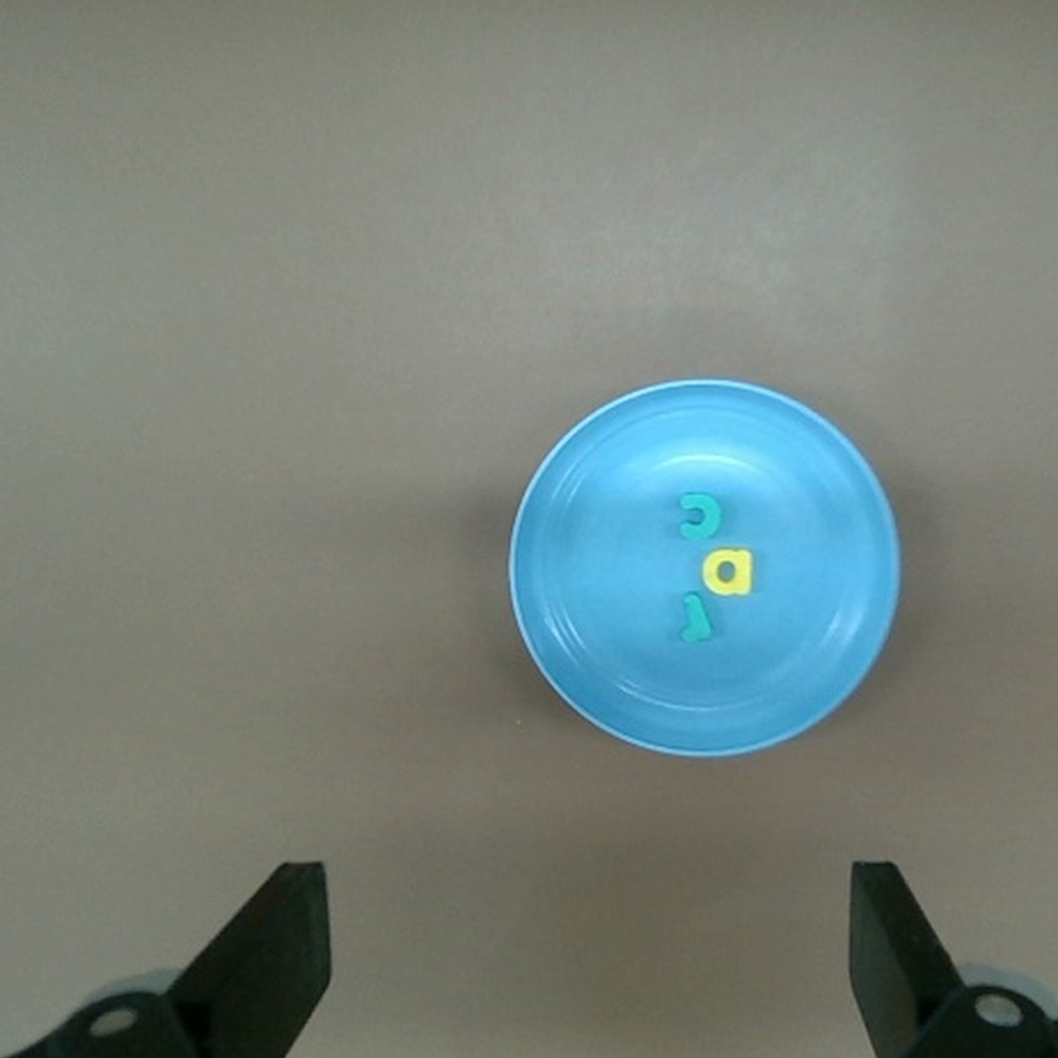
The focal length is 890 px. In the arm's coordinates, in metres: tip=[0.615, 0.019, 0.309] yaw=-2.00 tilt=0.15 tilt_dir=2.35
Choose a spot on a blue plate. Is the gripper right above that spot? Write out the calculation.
Blue plate: at (598, 591)
Spot straight below the gripper: (660, 528)
Gap right in the picture ≈ -0.034 m
Gap up in the picture ≈ -0.034 m
Picture right, in the arm's axes = (cos(yaw), sin(yaw)) = (cos(-2.00), sin(-2.00)) = (-0.416, -0.909)
Picture up, in the arm's axes = (-sin(yaw), cos(yaw)) = (0.909, -0.416)
Move = gap right · picture right + gap up · picture up = -0.034 · (-0.416, -0.909) + (-0.034) · (0.909, -0.416) = (-0.017, 0.045) m
New position = tip + move = (0.615, 0.019) + (-0.017, 0.045) = (0.598, 0.064) m
Distance to move = √((-0.017)² + 0.045²) = 0.048 m
Lined up (within 0.02 m)? 0.048 ≥ 0.02, so no
